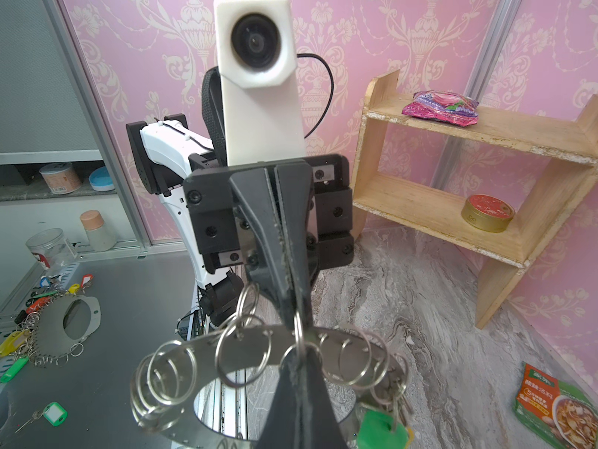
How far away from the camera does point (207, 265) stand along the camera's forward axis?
0.166 meters

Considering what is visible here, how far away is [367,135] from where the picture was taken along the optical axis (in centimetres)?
58.6

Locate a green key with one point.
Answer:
(379, 427)

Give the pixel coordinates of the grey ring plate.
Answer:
(250, 347)

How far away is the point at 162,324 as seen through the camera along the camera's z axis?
61.5 cm

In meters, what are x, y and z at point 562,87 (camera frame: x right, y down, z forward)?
(0.588, -0.286, 0.552)

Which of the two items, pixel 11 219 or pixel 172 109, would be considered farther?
pixel 11 219

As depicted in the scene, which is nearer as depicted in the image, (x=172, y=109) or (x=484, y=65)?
(x=172, y=109)

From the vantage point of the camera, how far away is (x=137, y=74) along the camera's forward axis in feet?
1.882

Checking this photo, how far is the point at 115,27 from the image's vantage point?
1.711ft

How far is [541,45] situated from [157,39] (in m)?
0.882

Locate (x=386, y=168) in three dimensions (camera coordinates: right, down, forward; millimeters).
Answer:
(300, -178, 857)

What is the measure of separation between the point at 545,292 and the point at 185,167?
853mm

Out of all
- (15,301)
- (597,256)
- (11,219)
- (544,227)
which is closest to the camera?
(544,227)

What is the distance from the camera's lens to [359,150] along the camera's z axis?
583 mm

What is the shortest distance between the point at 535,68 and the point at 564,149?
34.6 centimetres

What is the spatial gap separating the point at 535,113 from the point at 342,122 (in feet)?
1.541

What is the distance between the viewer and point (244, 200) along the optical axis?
0.122 metres

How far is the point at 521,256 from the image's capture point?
1.713 ft
